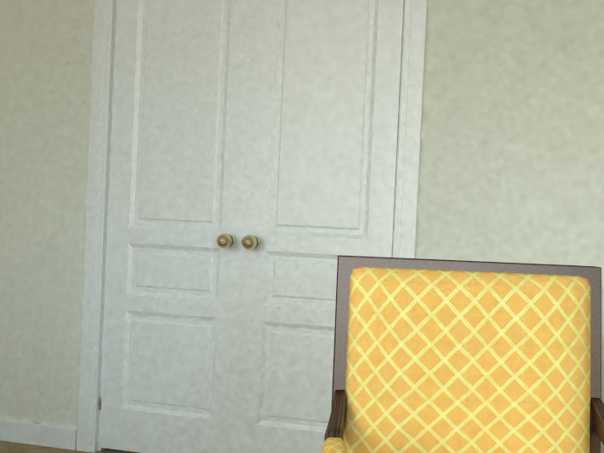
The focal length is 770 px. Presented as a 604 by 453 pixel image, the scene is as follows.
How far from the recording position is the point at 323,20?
11.5 ft

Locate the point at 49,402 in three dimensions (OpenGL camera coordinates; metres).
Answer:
(-1.25, -0.87, -3.91)

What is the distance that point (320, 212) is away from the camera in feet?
11.5

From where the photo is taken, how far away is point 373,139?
11.2 feet

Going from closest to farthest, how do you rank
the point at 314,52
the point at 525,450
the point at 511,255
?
the point at 525,450, the point at 511,255, the point at 314,52

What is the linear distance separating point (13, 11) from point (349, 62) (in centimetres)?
177

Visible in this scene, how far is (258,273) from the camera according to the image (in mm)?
3588

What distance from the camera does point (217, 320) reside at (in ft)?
12.0

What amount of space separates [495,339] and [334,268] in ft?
5.51

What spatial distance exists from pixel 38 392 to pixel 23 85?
60.4 inches

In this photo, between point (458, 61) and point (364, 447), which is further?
point (458, 61)

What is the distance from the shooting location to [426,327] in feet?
6.02

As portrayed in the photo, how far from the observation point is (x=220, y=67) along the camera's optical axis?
366 cm

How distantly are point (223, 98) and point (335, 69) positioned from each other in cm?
55

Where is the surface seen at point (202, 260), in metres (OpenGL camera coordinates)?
(-0.47, -0.16, -3.68)

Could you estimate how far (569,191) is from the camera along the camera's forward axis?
10.4 feet

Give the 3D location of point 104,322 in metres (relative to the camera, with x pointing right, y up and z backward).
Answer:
(-0.96, -0.47, -3.84)

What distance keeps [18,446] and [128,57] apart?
6.48 feet

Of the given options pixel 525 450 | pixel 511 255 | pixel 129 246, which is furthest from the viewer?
pixel 129 246

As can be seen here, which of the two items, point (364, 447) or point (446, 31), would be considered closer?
point (364, 447)

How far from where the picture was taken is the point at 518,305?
184 centimetres

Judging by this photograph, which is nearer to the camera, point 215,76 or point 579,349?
point 579,349

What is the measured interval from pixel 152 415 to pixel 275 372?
664 mm
